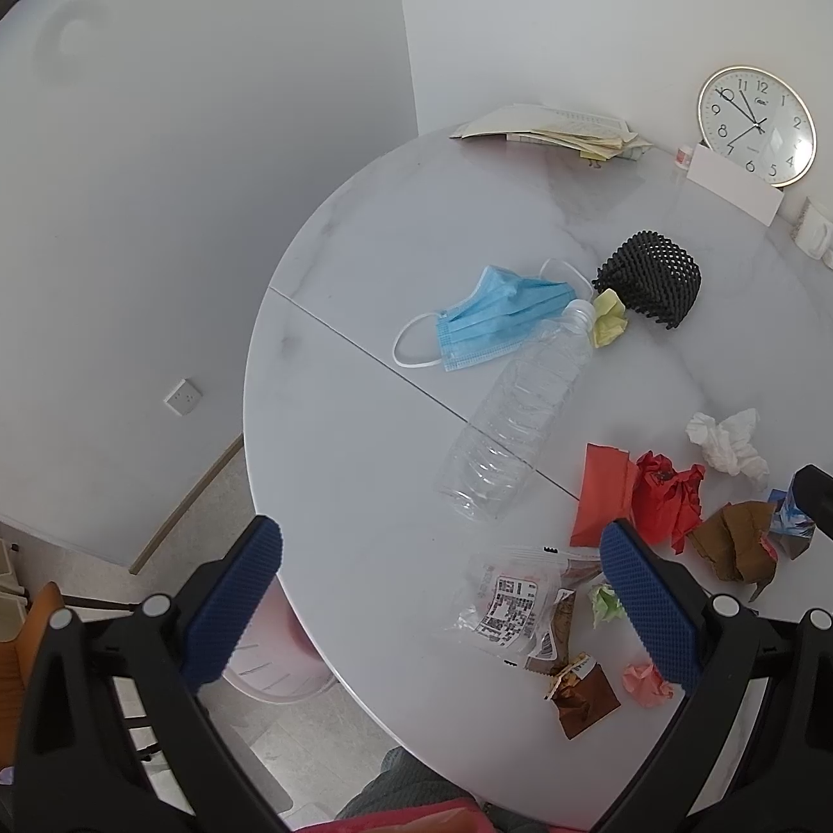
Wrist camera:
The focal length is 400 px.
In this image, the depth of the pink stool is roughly 518 mm.
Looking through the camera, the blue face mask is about 348 mm away.
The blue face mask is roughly 72 mm across.
